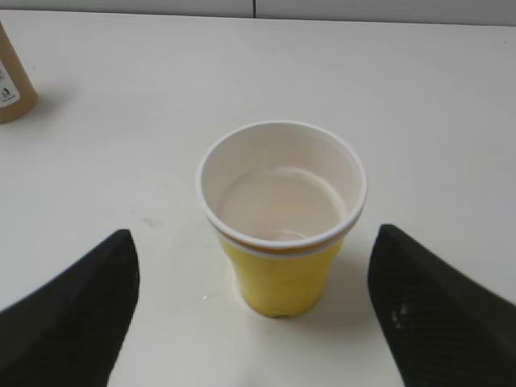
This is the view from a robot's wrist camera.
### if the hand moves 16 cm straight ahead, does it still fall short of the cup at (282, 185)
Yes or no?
no

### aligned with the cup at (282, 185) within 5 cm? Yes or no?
yes

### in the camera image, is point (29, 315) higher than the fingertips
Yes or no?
no

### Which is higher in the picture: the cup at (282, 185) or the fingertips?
the cup at (282, 185)

